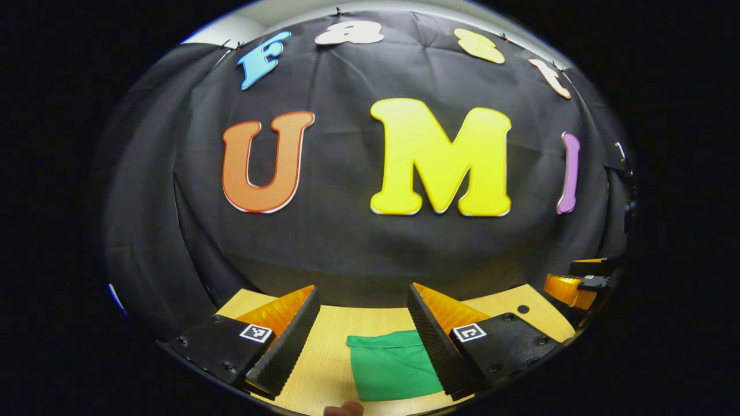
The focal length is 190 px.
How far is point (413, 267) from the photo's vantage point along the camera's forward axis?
1.448 ft

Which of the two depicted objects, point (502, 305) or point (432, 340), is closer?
point (432, 340)

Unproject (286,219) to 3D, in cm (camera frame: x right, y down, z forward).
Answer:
(-21.0, 2.2, 43.9)

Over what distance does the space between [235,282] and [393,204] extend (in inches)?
25.85

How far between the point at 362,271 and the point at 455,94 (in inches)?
23.42

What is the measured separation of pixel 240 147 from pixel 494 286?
0.965 metres

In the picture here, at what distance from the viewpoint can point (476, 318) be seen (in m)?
0.075

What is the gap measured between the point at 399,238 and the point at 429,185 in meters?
0.158

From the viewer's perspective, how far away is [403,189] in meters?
0.410

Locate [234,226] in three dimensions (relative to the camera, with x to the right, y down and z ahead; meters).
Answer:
(-0.408, 0.049, 0.452)

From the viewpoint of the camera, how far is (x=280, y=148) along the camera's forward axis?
42.3cm

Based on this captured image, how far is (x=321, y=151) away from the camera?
415mm

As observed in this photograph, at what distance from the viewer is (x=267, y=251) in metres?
0.458

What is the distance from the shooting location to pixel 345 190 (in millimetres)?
422

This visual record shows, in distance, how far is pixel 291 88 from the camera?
420 millimetres

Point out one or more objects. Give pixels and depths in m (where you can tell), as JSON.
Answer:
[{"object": "green shirt", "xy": [389, 365]}, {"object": "black cloth wall", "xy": [358, 242], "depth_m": 0.436}, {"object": "light wooden table", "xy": [324, 346], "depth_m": 0.345}]

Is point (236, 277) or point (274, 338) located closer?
point (274, 338)
